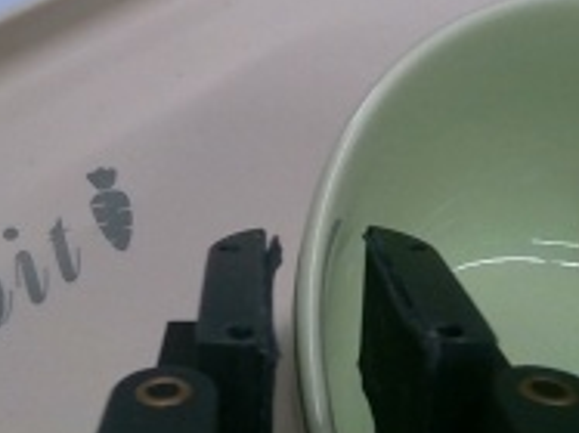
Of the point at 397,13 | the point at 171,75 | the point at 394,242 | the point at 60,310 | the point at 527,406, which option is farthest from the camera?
the point at 397,13

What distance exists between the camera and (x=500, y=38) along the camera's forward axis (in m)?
0.094

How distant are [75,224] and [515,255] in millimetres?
92

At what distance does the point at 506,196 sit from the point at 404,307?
60 millimetres

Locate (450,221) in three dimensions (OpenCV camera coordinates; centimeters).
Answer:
(3.1, 0.1, 13.3)

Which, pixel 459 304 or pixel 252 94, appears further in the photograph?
pixel 252 94

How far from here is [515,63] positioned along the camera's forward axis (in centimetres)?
10.0

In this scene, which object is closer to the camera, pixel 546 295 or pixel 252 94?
pixel 546 295

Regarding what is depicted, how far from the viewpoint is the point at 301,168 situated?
0.520 feet

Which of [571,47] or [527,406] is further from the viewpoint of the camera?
[571,47]

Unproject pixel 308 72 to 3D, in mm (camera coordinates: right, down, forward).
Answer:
(4, -36, 172)

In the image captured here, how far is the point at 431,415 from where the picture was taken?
72 millimetres

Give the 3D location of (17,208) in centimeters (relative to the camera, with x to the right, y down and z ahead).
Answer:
(-5.7, -0.2, 13.7)

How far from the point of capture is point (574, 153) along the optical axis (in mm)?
123

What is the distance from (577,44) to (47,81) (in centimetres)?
11.1

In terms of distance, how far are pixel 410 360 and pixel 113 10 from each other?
4.86 inches

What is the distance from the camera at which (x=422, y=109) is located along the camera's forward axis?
9.6 centimetres

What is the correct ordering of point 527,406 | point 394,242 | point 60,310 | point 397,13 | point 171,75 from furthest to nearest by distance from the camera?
point 397,13 → point 171,75 → point 60,310 → point 394,242 → point 527,406

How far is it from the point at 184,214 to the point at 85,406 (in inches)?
1.80

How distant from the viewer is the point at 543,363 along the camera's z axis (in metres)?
0.143

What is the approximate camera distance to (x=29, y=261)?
13.3cm

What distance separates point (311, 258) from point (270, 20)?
12.2 centimetres

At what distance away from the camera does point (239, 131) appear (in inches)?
6.27
